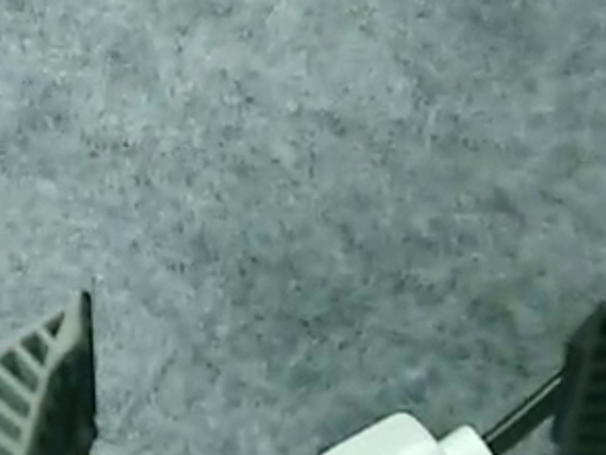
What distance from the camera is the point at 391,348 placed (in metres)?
0.20

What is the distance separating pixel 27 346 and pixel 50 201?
8.2 cm

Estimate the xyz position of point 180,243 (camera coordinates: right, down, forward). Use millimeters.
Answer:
(-25, 3, 194)

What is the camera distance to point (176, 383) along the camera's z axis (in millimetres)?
193

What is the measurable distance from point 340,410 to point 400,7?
0.289ft

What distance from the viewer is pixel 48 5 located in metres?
0.19

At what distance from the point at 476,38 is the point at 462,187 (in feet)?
0.11

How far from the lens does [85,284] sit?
18.9 centimetres

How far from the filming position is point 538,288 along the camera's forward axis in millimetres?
213

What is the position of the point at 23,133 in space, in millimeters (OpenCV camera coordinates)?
(-57, -19, 186)

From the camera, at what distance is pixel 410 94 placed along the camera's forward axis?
207 mm

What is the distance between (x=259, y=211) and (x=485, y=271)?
5.1 cm

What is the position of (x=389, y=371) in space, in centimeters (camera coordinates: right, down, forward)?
(1.8, 3.0, 20.4)

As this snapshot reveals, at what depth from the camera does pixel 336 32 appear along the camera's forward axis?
0.20m

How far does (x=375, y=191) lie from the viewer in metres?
0.20

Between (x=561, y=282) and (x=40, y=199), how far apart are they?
0.375 ft

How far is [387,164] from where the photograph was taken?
205mm

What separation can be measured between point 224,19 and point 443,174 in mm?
58
